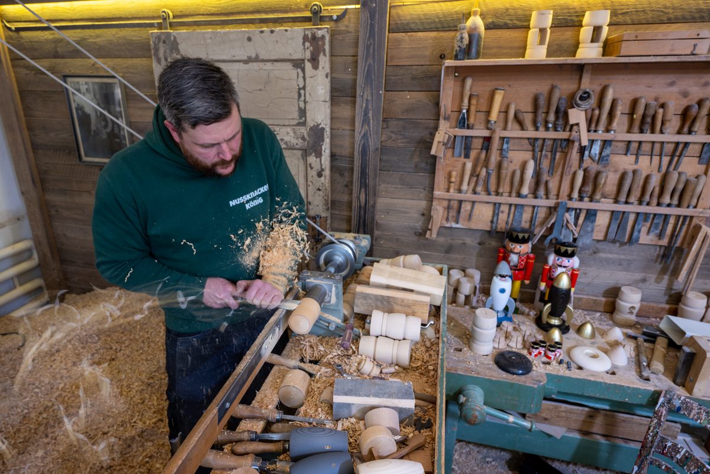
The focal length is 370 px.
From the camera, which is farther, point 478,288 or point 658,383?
point 478,288

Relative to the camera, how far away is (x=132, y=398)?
8.67ft

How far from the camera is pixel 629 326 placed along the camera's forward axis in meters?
2.49

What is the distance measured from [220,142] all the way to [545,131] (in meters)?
1.97

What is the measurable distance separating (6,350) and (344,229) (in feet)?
9.22

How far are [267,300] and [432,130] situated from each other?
1.72 m

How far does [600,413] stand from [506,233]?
119 centimetres

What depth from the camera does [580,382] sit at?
1.90m

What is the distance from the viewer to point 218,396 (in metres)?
1.13

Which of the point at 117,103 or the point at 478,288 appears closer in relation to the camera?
the point at 478,288

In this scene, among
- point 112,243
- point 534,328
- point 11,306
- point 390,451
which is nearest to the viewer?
point 390,451

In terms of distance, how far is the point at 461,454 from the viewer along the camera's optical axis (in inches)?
102

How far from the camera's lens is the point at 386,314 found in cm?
178

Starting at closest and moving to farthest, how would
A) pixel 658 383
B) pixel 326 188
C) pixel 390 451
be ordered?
pixel 390 451
pixel 658 383
pixel 326 188

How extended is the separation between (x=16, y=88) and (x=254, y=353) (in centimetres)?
370

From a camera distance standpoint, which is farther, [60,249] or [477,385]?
[60,249]

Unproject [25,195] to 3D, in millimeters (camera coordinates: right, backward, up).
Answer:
(-3134, -3539, 391)

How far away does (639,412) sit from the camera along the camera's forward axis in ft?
6.78

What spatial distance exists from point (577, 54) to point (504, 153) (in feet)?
2.19

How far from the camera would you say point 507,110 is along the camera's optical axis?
2393mm

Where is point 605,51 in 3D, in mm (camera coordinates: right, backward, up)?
(1483, -2205, 1102)

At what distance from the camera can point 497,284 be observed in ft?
7.04

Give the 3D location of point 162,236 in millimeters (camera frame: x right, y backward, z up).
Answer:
(-871, -1685, 1)
